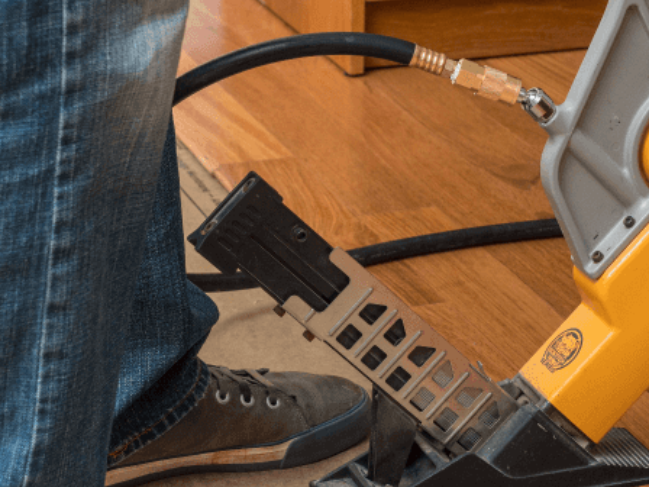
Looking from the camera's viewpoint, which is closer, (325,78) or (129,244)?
(129,244)

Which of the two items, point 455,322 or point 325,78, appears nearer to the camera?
point 455,322

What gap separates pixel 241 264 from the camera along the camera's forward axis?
1.04 m

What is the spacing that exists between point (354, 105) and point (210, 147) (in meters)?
0.24

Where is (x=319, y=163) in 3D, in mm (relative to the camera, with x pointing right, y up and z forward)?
(-6, 99, 1808)

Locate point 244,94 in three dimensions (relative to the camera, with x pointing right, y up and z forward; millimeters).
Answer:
(-111, 205, 2030)

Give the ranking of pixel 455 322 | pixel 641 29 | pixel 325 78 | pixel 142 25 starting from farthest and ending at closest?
pixel 325 78, pixel 455 322, pixel 641 29, pixel 142 25

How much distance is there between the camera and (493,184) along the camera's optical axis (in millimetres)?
1750

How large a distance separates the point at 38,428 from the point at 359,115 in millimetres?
1156

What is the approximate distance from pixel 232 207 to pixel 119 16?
0.80 ft

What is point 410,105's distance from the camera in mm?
1997

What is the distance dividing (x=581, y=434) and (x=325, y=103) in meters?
0.94

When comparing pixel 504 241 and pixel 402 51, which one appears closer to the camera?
pixel 402 51

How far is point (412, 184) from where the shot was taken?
5.73ft

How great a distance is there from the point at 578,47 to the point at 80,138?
152cm

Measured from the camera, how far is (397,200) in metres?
1.71

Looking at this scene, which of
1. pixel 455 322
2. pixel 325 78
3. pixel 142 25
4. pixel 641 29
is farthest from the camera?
pixel 325 78

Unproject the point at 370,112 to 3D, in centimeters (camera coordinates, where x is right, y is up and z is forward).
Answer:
(6, 18, 197)

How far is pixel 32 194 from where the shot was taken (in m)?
0.82

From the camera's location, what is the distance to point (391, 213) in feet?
5.48

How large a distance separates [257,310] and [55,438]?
63 cm

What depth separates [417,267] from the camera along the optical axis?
155 cm

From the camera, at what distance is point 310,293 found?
1056 millimetres
